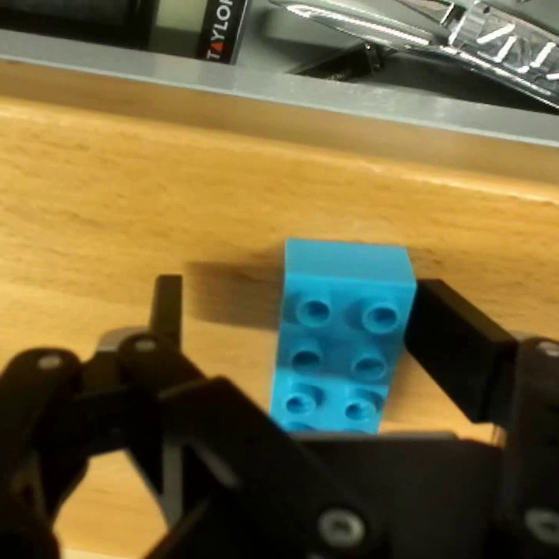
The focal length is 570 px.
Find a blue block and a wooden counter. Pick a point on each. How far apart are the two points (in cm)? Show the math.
Blue block: at (342, 334), depth ~ 15.3 cm
Wooden counter: at (9, 217), depth ~ 17.0 cm
Offset in the image plane ~ 10.1 cm
Depth offset = 17.0 - 15.3 = 1.7 cm
Straight-line distance = sqrt(offset in the image plane**2 + depth offset**2) = sqrt(10.1**2 + 1.7**2) = 10.2 cm
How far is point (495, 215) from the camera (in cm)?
15.3
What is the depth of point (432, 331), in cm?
15.1
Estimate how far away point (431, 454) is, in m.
0.091
